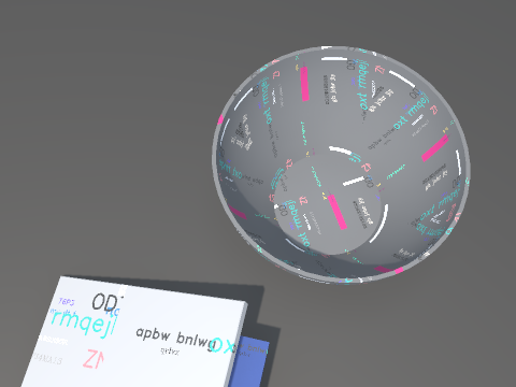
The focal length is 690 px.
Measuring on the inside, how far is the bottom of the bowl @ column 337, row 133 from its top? About 7 centimeters
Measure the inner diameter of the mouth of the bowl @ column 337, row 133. About 13 centimeters
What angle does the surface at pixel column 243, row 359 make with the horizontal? About 0 deg
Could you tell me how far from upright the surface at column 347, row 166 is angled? About 89 deg
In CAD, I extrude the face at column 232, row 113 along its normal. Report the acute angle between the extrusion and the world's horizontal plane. About 12 deg
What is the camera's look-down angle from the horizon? About 68 deg
